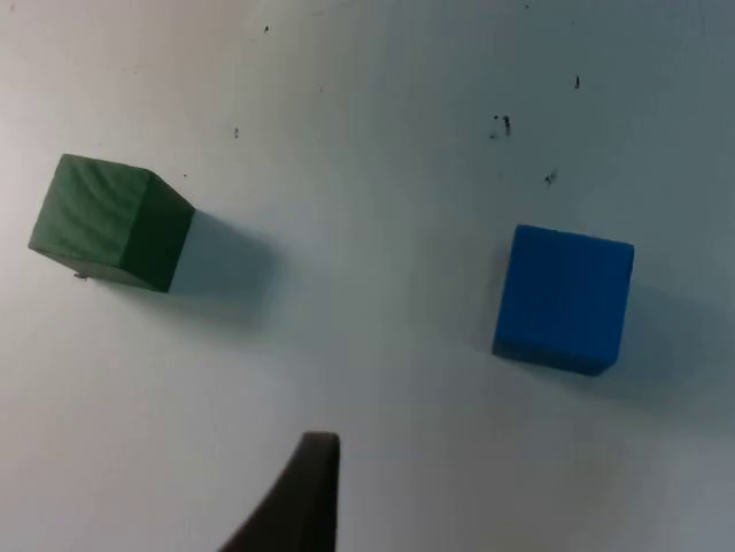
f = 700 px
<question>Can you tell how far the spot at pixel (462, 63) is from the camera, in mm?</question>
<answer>378</answer>
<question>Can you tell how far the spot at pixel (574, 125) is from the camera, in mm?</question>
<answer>359</answer>
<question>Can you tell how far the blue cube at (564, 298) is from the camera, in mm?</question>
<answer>287</answer>
